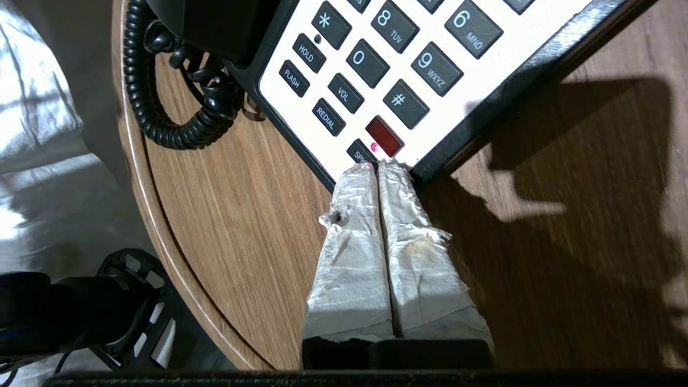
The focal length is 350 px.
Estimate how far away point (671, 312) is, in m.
0.126
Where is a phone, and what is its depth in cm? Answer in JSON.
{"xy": [380, 79], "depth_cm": 12.2}
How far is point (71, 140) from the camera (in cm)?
40.0
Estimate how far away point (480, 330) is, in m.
0.071
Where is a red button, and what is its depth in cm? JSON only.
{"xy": [378, 129], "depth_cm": 12.8}
